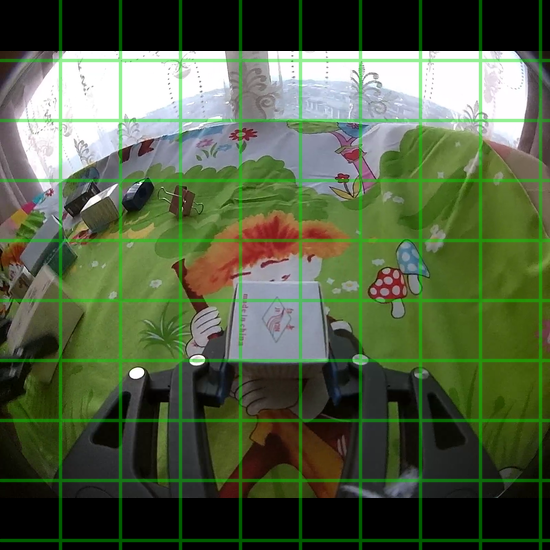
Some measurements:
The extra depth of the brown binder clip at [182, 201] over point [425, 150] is 2.8 inches.
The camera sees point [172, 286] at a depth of 6.0 inches.
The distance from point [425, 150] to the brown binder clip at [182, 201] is 9.7 inches.
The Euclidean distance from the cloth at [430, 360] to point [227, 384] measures 4.5 inches.
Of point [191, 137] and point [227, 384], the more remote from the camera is point [191, 137].
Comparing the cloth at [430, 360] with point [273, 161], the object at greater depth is point [273, 161].
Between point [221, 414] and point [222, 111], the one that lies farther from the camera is point [222, 111].
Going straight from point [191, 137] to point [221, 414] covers 15.1 inches.
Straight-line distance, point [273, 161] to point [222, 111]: 8.2 inches.
